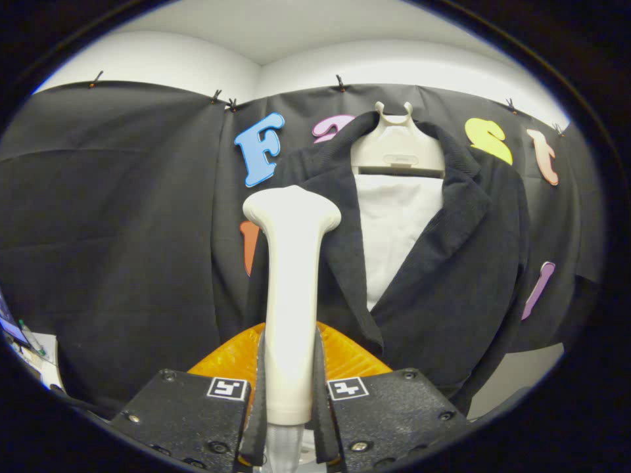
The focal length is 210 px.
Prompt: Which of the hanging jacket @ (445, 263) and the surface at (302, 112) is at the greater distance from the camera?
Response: the surface at (302, 112)

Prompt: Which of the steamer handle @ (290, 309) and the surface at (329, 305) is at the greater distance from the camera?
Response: the surface at (329, 305)

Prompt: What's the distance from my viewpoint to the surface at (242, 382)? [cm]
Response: 5.9 cm

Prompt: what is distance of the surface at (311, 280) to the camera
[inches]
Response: 5.1 in

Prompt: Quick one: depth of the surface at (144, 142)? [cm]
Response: 49.0 cm

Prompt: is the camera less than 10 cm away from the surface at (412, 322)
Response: no

